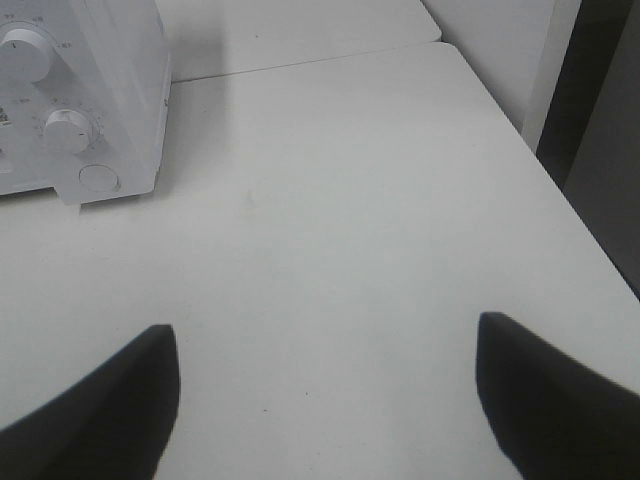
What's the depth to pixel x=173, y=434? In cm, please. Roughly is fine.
It's 37 centimeters away.
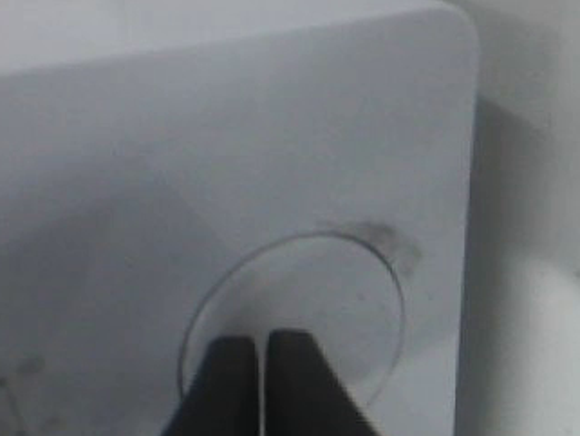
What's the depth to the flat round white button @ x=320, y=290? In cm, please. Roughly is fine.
It's 13 centimeters away.
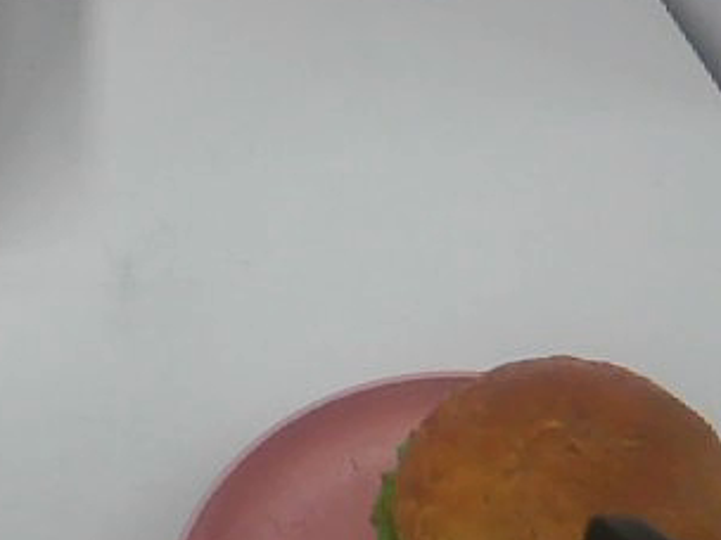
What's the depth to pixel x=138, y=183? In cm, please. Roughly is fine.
It's 58 centimeters away.
